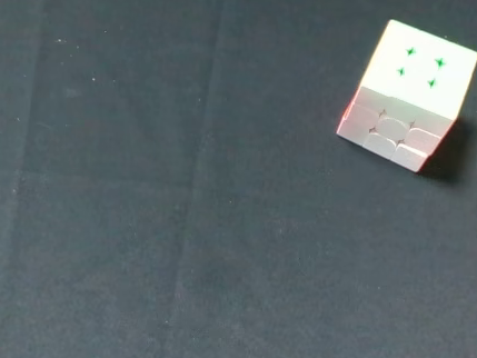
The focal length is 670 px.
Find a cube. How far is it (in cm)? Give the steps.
Position in the image: (407, 102)
Endpoints: (381, 155), (439, 37)
Size in pixels = sqrt((439 - 381)^2 + (155 - 37)^2) = 131 px
Real size ≈ 7.5 cm
Depth = focal length * real size / size in pixels = 670 * 7.5 / 131 = 38.4 cm
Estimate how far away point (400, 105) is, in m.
0.38
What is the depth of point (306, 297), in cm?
36.7
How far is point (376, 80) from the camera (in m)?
0.38
